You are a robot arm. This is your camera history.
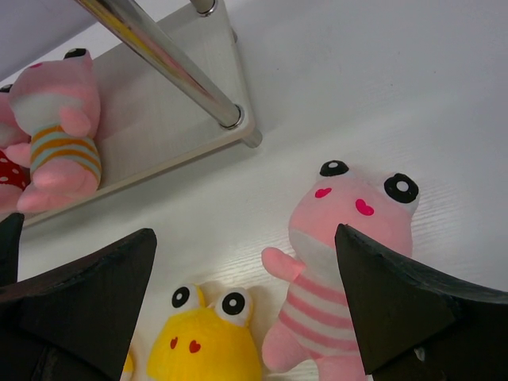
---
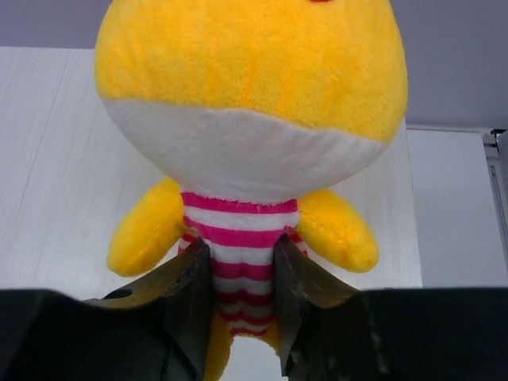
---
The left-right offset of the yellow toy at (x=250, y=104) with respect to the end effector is 0.004 m right.
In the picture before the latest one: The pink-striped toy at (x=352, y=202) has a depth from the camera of 0.257 m.
